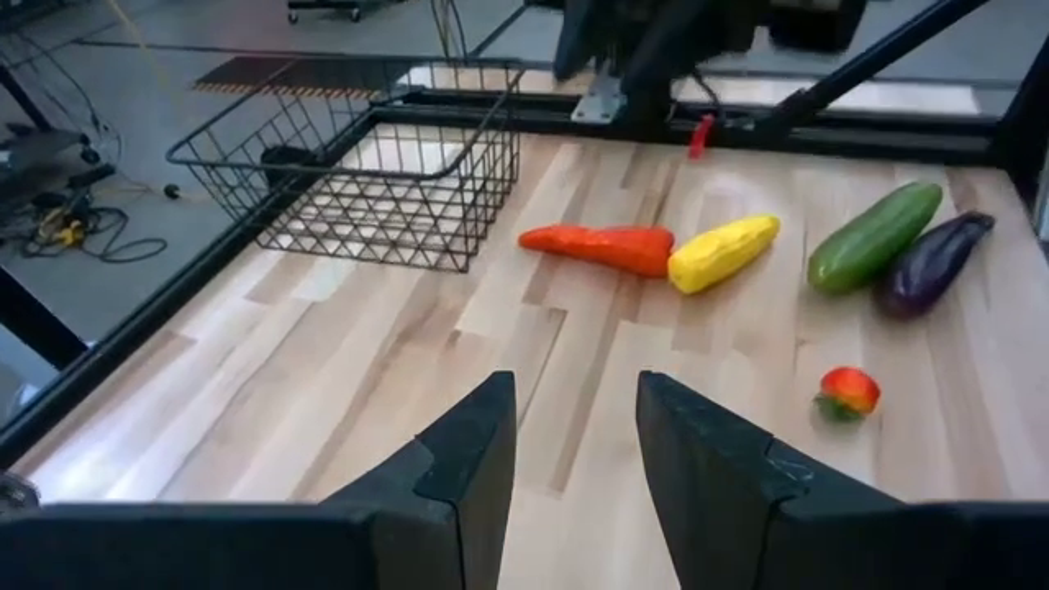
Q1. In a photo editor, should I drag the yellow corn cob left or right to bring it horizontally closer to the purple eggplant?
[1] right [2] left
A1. [1]

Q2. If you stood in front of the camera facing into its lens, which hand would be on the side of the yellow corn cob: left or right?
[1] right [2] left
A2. [2]

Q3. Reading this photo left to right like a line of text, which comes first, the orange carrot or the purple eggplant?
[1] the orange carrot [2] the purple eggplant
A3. [1]

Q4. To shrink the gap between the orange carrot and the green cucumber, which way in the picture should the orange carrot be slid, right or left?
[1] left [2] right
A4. [2]

